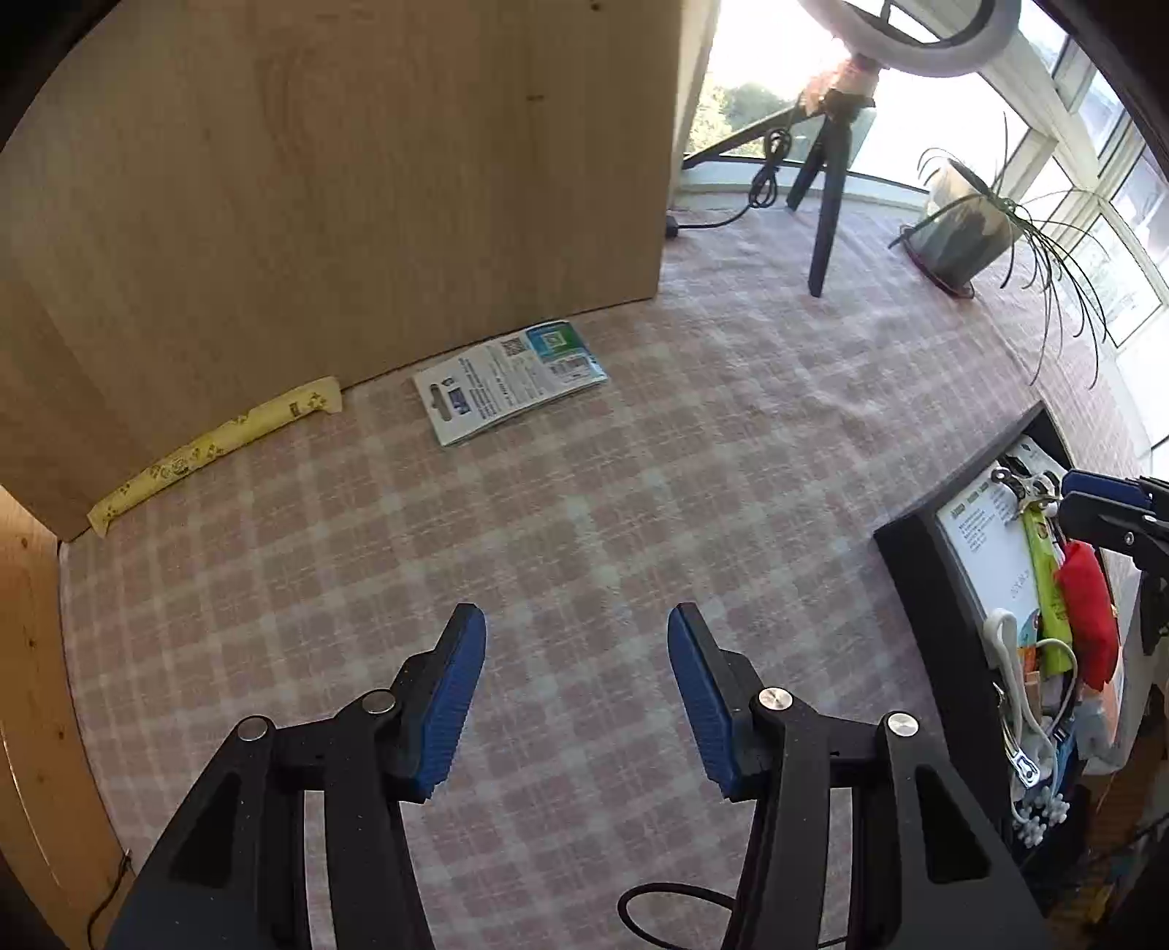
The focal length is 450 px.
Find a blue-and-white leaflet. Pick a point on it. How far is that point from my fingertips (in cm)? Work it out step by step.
Where the fingertips would meet: pixel (577, 610), depth ≈ 13.1 cm
Blue-and-white leaflet: pixel (512, 381), depth ≈ 26.6 cm
Ahead = object depth − fingertip depth = 26.6 − 13.1 = 13.5 cm
Right of the fingertips ≈ -4.0 cm
Down from the fingertips ≈ -10.2 cm
Distance = √(ahead² + right² + down²) = √(13.5² + (-4.0)² + (-10.2)²) = 17.4 cm
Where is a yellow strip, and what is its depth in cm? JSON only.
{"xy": [220, 446], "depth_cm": 23.7}
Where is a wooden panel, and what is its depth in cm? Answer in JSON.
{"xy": [329, 183], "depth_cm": 15.3}
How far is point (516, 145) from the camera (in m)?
0.175
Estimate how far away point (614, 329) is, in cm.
29.2
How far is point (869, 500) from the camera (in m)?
0.260
